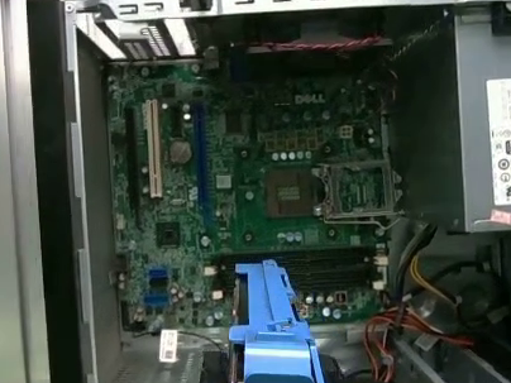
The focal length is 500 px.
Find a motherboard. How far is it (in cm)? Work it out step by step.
Pixel: (262, 167)
Edges: (114, 198), (394, 188)
Size in the image = √((394 - 114)² + (198 - 188)²) = 280 px
Physical size ≈ 24.6 cm
Distance from the camera = focal length × physical size / size in the image = 500 × 24.6 / 280 = 43.9 cm
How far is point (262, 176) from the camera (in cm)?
45.0
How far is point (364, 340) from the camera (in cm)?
44.2
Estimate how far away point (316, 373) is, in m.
0.14
